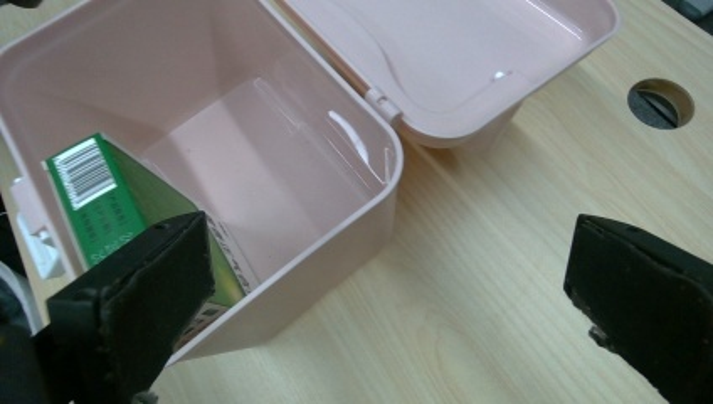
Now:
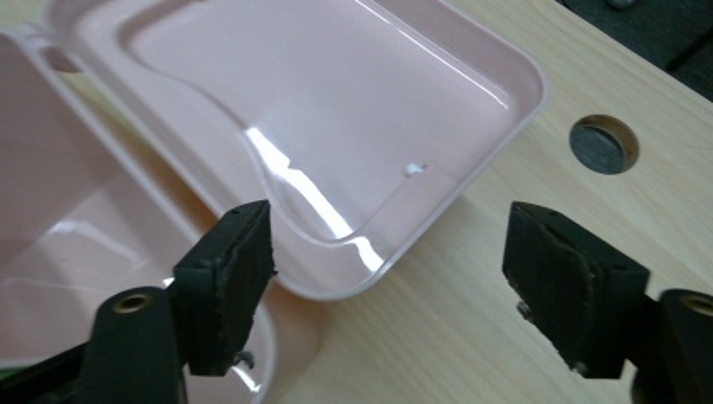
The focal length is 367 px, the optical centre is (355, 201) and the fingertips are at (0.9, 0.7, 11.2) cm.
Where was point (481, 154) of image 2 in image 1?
[555, 70]
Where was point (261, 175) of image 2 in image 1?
[386, 65]
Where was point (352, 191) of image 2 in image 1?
[449, 85]
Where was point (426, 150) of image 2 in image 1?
[509, 63]
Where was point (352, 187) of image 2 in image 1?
[449, 83]
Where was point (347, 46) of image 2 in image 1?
out of view
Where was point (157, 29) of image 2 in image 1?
out of view
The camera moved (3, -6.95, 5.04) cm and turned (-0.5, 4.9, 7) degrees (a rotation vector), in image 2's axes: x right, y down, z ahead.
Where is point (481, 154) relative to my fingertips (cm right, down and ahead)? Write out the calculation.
Same point in image 1: (555, 70)
Lens distortion: small
With the camera's turn undone = (555, 70) rotated by (0.5, -4.9, -7) degrees = (500, 51)
Parallax in y = 51 − 154 = -103 px
Pixels from centre = 51 − 201 = -150 px
Depth = (focal length × move down − pixels from centre × move ahead) ÷ parallax = (367 × (-6.95) − (-150) × 5.04) ÷ (-103) = (-2550.65 − (-756)) ÷ (-103) = -1794.65 ÷ (-103) = 17.4 cm
Right of the camera = (x − centre x) × depth ÷ focal length = (481 − 355) × 17.4 ÷ 367 = 6.0 cm
Down from the camera = (y − centre y) × depth ÷ focal length = (154 − 201) × 17.4 ÷ 367 = -2.2 cm
Offset = (right, down, depth) − fingertips = (6.0, -2.2, 17.4) − (0.9, 0.7, 11.2) = (5.1, -2.9, 6.2) cm
Would the fingertips close on that exact spot? no
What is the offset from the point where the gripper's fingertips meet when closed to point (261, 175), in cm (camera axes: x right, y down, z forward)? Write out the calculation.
Same point in image 1: (386, 65)
Lens distortion: small
With the camera's turn undone = (386, 65) rotated by (0.5, -4.9, -7) degrees = (338, 61)
Parallax in y = 61 − 175 = -114 px
Pixels from centre = 61 − 201 = -140 px
Depth = (focal length × move down − pixels from centre × move ahead) ÷ parallax = (367 × (-6.95) − (-140) × 5.04) ÷ (-114) = (-2550.65 − (-705.6)) ÷ (-114) = -1845.05 ÷ (-114) = 16.2 cm
Right of the camera = (x − centre x) × depth ÷ focal length = (261 − 355) × 16.2 ÷ 367 = -4.1 cm
Down from the camera = (y − centre y) × depth ÷ focal length = (175 − 201) × 16.2 ÷ 367 = -1.1 cm
Offset = (right, down, depth) − fingertips = (-4.1, -1.1, 16.2) − (0.9, 0.7, 11.2) = (-5.0, -1.8, 5.0) cm
Would the fingertips close on that exact spot? no
